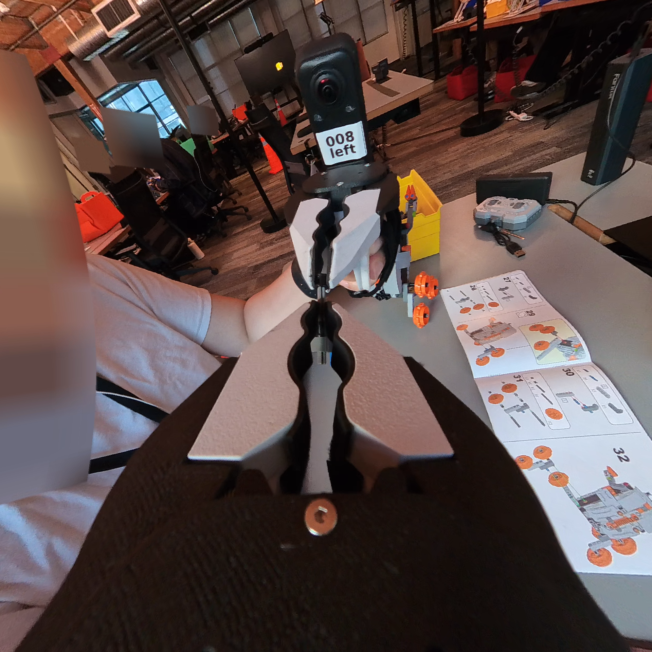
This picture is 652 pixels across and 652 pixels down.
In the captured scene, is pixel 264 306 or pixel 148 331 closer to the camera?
pixel 148 331

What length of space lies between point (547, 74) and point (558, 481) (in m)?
3.876

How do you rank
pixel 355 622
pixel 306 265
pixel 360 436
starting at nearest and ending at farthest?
pixel 355 622
pixel 360 436
pixel 306 265

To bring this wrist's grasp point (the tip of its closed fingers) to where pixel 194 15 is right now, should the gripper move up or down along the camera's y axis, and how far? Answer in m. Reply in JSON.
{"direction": "up", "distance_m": 5.473}

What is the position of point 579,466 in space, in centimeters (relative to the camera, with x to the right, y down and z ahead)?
(24.0, 13.3, 26.0)

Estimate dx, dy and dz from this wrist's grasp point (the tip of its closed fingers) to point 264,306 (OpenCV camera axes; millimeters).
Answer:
(-99, -19, 297)

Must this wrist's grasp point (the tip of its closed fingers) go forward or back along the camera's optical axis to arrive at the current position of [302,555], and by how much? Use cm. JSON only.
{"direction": "back", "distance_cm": 10.8}

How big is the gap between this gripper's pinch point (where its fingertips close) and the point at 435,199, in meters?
0.456

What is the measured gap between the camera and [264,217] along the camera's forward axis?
334.5cm

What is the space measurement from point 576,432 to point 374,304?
1.082 ft

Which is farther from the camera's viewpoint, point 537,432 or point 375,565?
point 537,432

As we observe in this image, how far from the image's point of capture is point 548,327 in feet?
1.143

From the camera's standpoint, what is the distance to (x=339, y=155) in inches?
9.57

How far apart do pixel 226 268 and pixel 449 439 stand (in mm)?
2945

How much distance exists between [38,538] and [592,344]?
0.596 meters

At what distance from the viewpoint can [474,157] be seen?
7.724 ft

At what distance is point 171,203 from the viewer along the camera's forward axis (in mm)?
3063

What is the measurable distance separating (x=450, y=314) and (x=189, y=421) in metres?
0.436

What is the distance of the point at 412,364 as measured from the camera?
9.2cm

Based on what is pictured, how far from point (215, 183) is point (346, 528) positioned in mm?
3798

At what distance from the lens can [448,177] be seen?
2.284m

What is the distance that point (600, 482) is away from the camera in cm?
24.7

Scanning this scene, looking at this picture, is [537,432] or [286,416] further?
[537,432]

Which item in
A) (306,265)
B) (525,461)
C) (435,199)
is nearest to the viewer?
(306,265)

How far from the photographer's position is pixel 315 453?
0.367 metres

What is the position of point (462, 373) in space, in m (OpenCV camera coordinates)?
(0.182, 0.063, 0.367)

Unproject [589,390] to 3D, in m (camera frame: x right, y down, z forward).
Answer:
(0.282, 0.069, 0.293)
